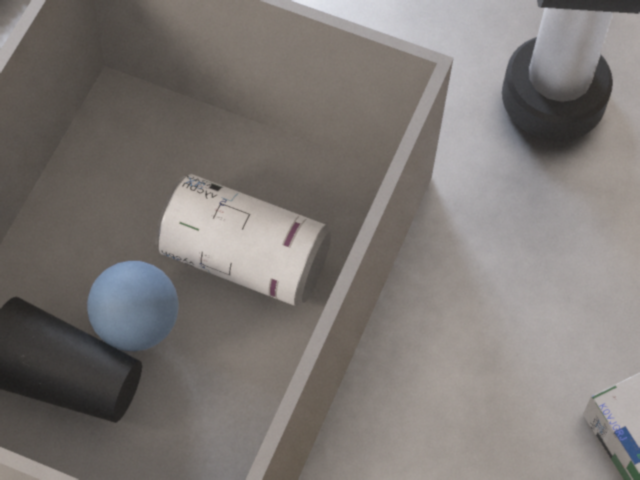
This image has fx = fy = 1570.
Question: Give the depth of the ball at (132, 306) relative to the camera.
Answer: It's about 112.4 cm away.

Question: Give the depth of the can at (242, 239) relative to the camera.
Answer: It's about 117.1 cm away.

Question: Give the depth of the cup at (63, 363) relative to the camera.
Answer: It's about 112.0 cm away.

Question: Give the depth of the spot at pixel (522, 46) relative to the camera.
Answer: It's about 130.1 cm away.

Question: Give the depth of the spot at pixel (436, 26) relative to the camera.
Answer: It's about 135.0 cm away.

